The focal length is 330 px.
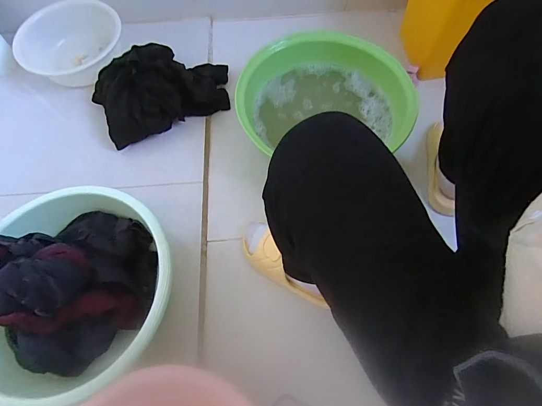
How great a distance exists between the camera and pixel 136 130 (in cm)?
76.1

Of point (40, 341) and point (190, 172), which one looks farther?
point (190, 172)

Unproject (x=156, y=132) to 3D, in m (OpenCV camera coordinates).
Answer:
(-0.274, -0.170, 0.785)

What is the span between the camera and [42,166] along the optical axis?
2.607 feet

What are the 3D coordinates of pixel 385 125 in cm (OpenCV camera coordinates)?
(26.4, -17.9, 75.5)

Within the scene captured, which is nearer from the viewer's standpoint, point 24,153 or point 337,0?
point 24,153

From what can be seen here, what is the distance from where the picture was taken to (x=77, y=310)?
0.510m

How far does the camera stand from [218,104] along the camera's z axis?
829 mm

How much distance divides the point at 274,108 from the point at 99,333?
58.7 cm

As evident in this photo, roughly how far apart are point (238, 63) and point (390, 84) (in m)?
0.516

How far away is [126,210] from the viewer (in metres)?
0.630

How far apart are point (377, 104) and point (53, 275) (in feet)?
2.353

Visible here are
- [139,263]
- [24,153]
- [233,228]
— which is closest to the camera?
[139,263]

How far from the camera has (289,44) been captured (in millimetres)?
752

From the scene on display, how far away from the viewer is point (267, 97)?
78.1 centimetres

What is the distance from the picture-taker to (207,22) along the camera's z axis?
36.05 inches

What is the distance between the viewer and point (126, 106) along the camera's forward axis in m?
0.733

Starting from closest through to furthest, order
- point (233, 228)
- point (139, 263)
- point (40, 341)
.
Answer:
point (40, 341), point (139, 263), point (233, 228)

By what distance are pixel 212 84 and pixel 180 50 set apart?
12.08 inches

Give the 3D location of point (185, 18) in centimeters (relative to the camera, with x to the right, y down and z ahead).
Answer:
(-23.8, -51.5, 91.3)

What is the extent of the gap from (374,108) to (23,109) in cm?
88.3

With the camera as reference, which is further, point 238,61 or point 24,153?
point 238,61

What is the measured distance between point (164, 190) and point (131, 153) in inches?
5.27
